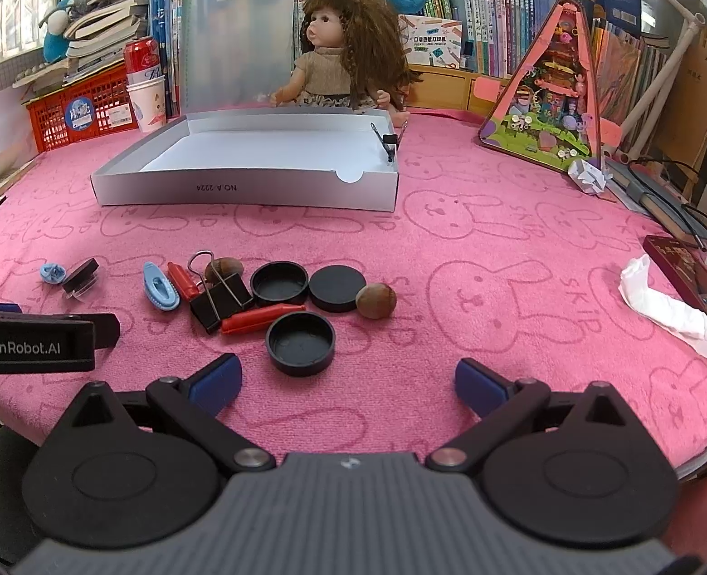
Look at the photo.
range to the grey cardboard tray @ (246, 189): 25.9 cm
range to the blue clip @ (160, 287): 18.2 cm
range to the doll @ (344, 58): 42.0 cm
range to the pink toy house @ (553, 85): 33.0 cm
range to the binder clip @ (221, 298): 17.7 cm
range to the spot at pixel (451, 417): 14.2 cm
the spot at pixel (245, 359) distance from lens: 16.2 cm
